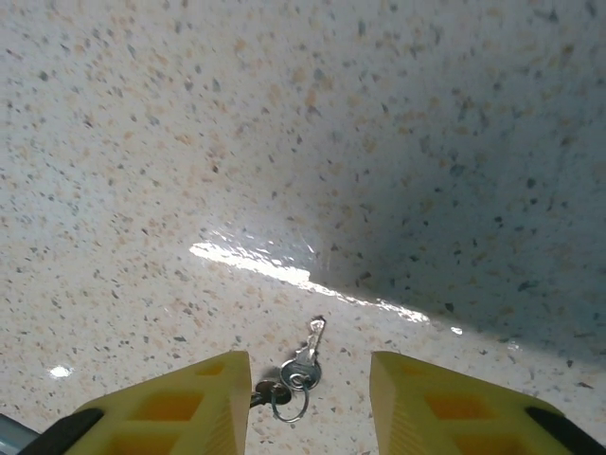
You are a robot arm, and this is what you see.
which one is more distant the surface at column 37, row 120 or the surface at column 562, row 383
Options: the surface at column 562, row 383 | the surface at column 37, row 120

the surface at column 37, row 120

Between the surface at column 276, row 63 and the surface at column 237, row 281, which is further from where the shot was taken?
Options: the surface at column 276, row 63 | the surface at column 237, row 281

the surface at column 237, row 281

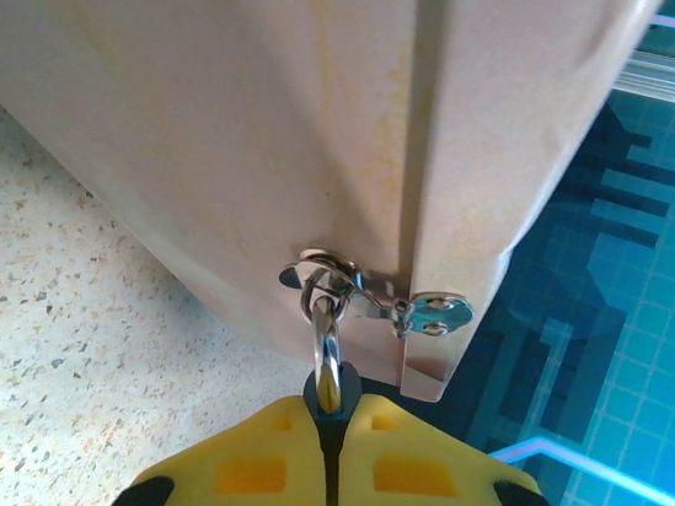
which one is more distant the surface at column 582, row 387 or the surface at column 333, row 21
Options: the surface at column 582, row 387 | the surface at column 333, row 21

the surface at column 582, row 387

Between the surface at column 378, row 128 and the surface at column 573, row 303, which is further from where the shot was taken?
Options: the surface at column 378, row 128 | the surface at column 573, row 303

the surface at column 573, row 303

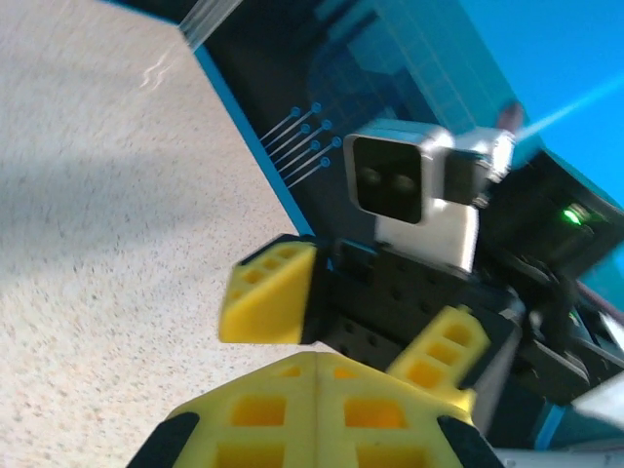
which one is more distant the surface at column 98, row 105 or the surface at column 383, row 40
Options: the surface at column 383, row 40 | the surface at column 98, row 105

the surface at column 383, row 40

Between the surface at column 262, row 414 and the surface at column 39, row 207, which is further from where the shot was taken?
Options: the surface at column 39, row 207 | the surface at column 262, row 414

the surface at column 39, row 207

